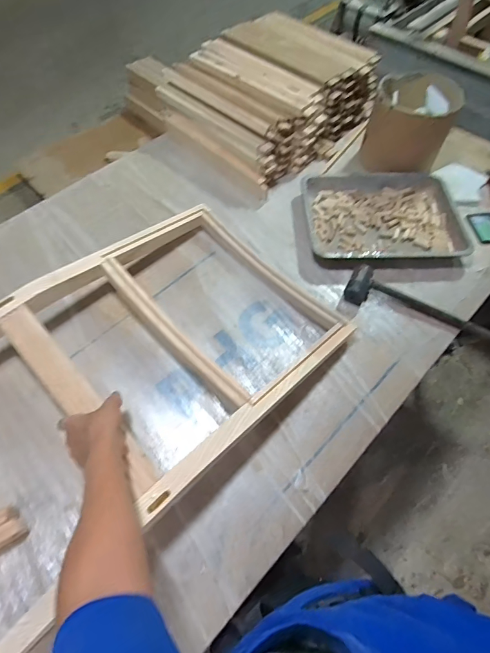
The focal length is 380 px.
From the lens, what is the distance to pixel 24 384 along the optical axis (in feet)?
2.487

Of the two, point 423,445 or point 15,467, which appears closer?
point 15,467

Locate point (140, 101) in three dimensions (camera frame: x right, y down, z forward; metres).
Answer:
(-0.613, -1.327, 2.232)

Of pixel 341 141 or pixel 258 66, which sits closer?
pixel 258 66

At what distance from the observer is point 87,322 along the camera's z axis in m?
0.831

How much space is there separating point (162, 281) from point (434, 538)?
127.3 centimetres

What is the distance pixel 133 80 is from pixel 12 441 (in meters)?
2.237

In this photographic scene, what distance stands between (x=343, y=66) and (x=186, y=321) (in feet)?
2.702

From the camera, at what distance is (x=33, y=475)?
67.8 centimetres

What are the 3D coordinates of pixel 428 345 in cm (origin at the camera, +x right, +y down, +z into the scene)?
(39.1, 4.1, 80.8)

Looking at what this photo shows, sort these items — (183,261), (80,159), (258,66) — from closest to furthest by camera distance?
(183,261)
(258,66)
(80,159)

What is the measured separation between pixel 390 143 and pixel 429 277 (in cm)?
36.5

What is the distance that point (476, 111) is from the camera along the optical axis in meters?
1.362

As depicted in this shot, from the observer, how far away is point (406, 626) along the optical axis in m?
0.338

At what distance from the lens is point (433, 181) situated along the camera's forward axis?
1013 millimetres

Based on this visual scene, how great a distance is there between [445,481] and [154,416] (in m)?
1.223

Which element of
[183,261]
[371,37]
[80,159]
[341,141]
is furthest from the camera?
[80,159]

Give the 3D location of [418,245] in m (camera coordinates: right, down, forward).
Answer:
(0.434, -0.203, 0.951)

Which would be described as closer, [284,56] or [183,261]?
[183,261]

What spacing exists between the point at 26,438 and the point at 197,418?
321 mm

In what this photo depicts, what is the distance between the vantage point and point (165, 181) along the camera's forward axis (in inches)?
41.21

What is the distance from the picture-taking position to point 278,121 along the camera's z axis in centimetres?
94.9

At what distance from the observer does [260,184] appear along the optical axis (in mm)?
993
